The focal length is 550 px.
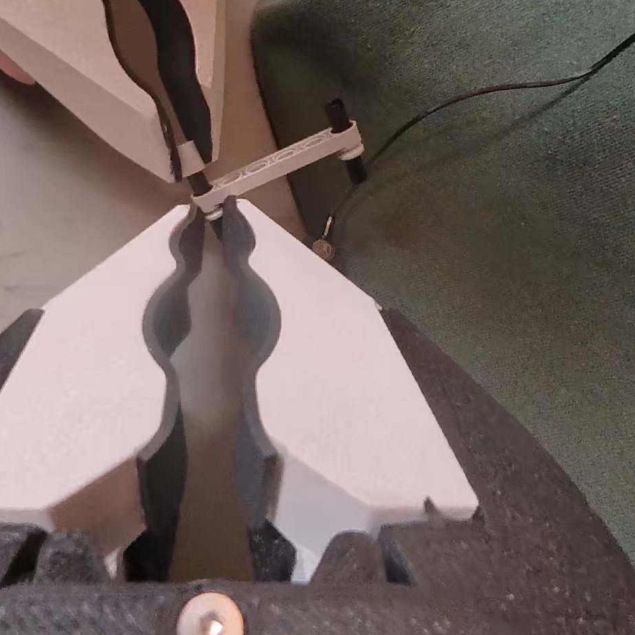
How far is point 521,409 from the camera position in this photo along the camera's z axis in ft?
0.591

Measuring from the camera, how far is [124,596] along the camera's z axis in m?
0.053

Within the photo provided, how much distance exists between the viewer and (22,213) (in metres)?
0.129

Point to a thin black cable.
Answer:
(623, 46)

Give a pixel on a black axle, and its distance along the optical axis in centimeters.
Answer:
(340,117), 14.1 centimeters

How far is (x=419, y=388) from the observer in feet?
0.283

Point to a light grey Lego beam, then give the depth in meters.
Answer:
(276, 165), 0.143 meters
